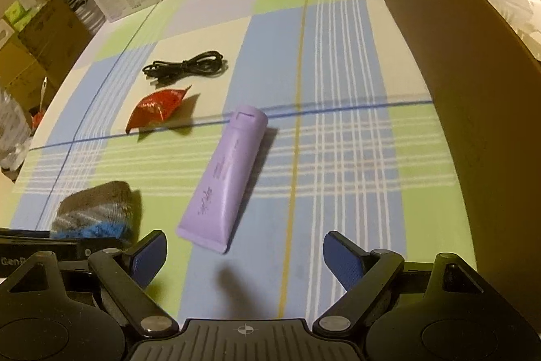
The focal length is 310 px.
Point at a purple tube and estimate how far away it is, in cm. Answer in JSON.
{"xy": [210, 214], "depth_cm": 20.9}
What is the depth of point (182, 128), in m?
0.28
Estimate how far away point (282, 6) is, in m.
0.34
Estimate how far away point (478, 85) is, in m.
0.12
